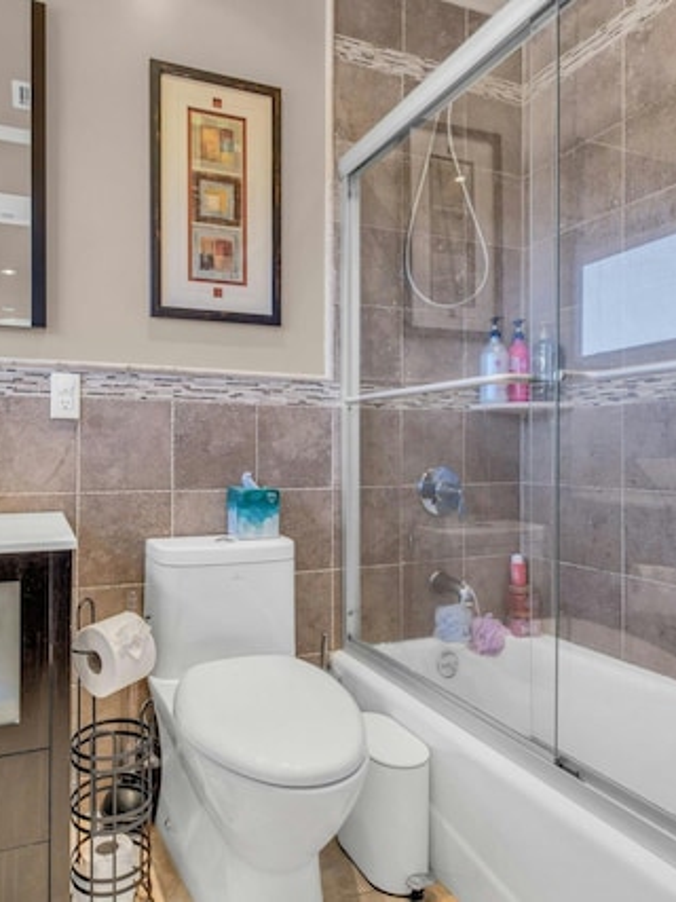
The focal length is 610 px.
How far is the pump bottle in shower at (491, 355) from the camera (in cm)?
170.3
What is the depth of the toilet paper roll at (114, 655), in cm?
138.3
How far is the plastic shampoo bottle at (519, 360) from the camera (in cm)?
162.8
